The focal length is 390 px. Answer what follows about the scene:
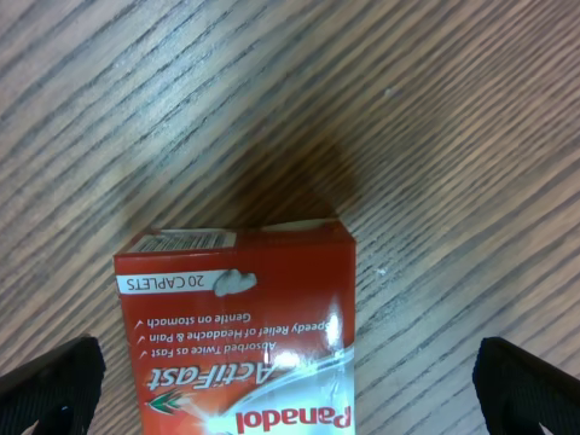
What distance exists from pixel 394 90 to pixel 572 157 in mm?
72

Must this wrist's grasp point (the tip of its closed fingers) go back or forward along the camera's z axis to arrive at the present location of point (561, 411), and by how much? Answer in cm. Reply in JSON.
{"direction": "back", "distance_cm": 2.8}

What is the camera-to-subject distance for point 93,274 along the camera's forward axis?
0.462 feet

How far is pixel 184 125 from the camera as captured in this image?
13.0cm

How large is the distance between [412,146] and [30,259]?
141mm

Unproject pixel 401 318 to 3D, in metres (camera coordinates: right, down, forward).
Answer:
(0.044, 0.040, 0.156)

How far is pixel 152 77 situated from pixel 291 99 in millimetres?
46

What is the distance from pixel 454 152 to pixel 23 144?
147 mm

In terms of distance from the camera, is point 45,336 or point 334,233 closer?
point 334,233

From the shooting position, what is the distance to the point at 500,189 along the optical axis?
0.475 feet

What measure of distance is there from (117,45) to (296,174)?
7.1 cm

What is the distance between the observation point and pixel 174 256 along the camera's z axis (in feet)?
0.350

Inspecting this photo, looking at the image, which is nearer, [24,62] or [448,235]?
[24,62]

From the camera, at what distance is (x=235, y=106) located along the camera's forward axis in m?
0.130

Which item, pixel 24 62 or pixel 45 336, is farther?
pixel 45 336

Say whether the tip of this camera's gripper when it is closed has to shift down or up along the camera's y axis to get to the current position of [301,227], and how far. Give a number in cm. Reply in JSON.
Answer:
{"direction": "up", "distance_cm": 3.1}

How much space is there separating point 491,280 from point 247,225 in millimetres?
98

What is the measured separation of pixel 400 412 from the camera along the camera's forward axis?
0.168 metres

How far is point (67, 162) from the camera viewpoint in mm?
130

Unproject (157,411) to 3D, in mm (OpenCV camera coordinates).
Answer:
(-40, 58, 117)

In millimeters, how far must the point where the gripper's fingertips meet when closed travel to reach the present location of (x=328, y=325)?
25

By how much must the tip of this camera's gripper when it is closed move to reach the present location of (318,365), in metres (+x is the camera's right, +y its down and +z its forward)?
(0.010, 0.010, 0.024)

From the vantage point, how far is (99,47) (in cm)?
12.1

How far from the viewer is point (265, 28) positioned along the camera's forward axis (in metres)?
0.124

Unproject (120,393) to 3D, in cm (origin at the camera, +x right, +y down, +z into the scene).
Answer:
(-6.8, 7.0, 15.5)
